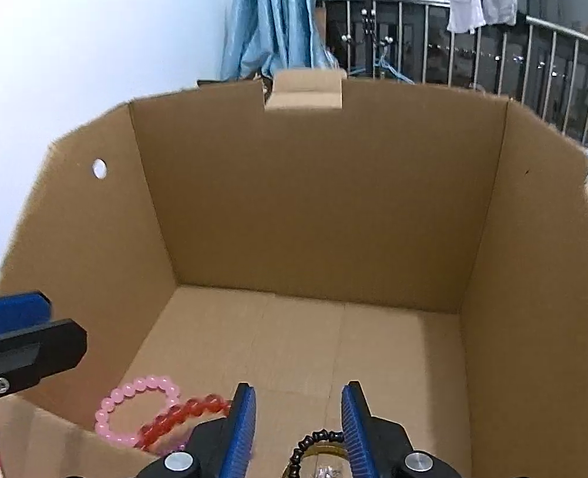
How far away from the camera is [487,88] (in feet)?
4.81

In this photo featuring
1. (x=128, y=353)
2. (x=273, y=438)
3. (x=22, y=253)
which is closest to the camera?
(x=22, y=253)

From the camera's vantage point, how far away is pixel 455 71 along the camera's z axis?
1.46 m

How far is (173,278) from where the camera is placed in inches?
13.49

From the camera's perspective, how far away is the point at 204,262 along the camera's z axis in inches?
12.95

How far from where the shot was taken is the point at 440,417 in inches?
8.49

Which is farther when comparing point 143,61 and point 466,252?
point 143,61

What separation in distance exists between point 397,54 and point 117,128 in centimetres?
155.3

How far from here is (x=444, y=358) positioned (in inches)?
10.12

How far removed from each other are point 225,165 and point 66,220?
12.5 cm

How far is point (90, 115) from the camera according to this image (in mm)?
927

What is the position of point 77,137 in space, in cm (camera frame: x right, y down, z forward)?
(-14.5, -7.6, 21.0)

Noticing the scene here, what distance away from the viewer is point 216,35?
1434 mm

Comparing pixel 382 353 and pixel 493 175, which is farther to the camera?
pixel 382 353

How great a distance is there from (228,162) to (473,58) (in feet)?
5.42

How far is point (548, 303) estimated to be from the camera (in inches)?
5.27

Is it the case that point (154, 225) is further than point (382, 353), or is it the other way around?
point (154, 225)

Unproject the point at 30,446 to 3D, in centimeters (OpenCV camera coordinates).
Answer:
(-12.3, 8.7, 11.3)

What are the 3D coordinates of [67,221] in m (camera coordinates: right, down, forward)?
(-0.149, -0.018, 0.208)

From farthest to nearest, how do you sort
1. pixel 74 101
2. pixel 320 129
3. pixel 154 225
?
pixel 74 101 > pixel 154 225 > pixel 320 129

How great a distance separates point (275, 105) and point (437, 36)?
157.7 cm

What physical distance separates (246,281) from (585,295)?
0.908 ft

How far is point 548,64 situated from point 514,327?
6.028ft
